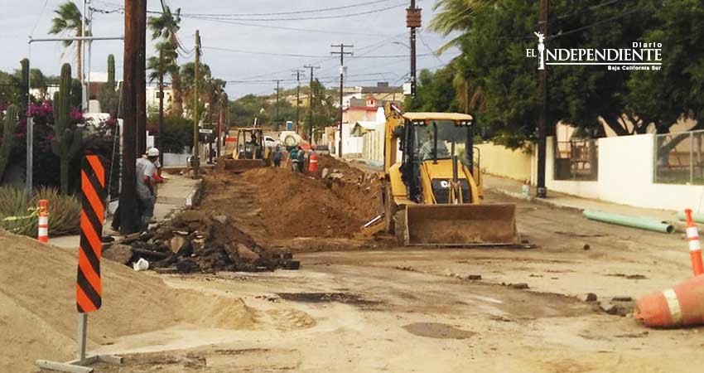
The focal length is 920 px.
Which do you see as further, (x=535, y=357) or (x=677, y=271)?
(x=677, y=271)

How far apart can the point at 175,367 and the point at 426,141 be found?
40.6 feet

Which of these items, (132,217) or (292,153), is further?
(292,153)

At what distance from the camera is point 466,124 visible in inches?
755

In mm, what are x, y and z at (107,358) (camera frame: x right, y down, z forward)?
(-2025, 1422, 7574)

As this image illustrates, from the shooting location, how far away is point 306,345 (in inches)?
333

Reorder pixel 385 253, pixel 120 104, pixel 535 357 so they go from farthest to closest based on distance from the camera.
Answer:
pixel 120 104, pixel 385 253, pixel 535 357

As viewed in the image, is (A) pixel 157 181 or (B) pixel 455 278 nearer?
(B) pixel 455 278

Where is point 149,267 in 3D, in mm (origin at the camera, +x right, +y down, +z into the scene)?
(-3081, 1228, 13930)

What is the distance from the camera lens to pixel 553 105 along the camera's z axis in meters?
33.4

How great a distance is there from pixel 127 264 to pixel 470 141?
324 inches

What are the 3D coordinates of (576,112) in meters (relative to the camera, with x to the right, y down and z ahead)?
(8.02, -2.64, 32.66)

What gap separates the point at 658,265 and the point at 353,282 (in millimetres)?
5557

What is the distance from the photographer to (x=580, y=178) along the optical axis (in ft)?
112

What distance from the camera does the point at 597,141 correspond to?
32625mm

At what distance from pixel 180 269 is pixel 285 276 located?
158 centimetres

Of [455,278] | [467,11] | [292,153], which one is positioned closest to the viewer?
[455,278]

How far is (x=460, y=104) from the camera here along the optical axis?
45844 mm

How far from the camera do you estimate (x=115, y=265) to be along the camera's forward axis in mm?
10906

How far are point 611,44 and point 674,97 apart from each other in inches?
171

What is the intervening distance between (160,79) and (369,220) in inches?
1579

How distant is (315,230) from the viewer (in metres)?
21.9

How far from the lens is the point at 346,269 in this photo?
14.8m
